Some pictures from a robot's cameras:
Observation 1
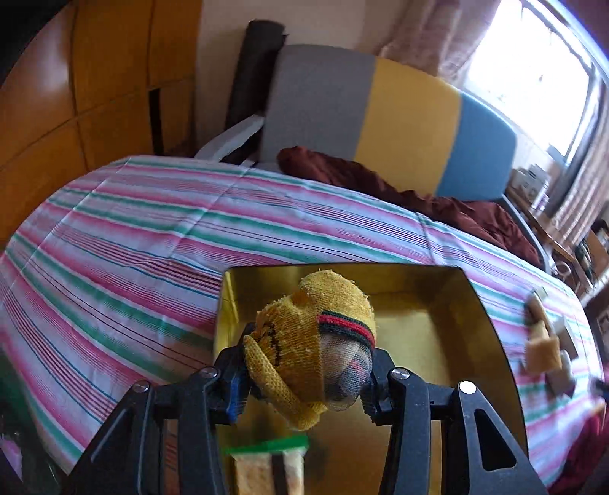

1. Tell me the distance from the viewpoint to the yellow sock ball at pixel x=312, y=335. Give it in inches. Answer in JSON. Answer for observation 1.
{"answer_in": 3.2}
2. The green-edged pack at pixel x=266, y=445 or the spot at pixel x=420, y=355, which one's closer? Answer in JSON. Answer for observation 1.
{"answer": "green-edged pack at pixel x=266, y=445"}
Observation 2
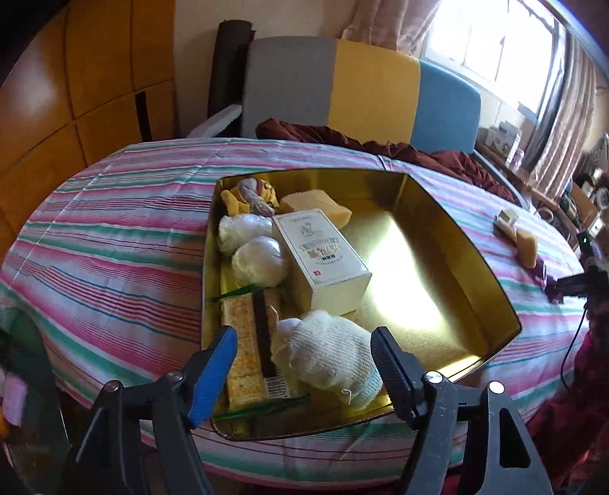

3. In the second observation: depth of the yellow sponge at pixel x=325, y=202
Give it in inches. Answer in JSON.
{"answer_in": 10.4}
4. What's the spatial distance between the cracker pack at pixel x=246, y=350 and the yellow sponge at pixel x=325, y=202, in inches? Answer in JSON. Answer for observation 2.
{"answer_in": 7.3}
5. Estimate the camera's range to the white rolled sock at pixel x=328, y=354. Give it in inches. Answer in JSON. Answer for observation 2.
{"answer_in": 5.1}
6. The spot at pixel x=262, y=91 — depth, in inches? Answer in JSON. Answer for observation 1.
{"answer_in": 29.7}
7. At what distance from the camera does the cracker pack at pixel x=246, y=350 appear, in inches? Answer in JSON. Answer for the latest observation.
{"answer_in": 6.2}
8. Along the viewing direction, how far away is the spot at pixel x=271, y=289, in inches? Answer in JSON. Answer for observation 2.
{"answer_in": 7.6}
